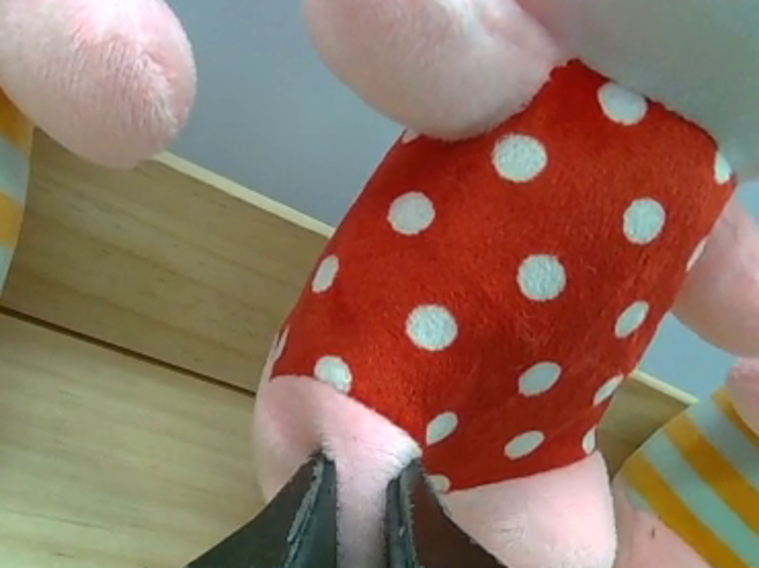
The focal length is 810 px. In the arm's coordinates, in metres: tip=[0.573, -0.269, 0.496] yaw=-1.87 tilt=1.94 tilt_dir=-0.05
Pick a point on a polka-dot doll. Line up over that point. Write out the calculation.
Polka-dot doll: pixel (636, 46)
Where the gripper would land: (370, 466)
Gap right in the image ≈ -0.004 m
Gap up in the image ≈ 0.004 m
Image right, in the arm's axes = (cos(yaw), sin(yaw)) = (cos(-1.87), sin(-1.87)) = (-0.295, -0.956)
Image up, in the arm's axes = (-sin(yaw), cos(yaw)) = (0.956, -0.295)
Move = gap right × image right + gap up × image up = -0.004 × (-0.295, -0.956) + 0.004 × (0.956, -0.295) = (0.005, 0.003) m
Target = tip + move = (0.573, -0.269) + (0.005, 0.003) = (0.578, -0.266) m
Length of the move = √(0.005² + 0.003²) = 0.006 m
Lined up before moving (within 0.02 m)? 0.006 < 0.02, so yes
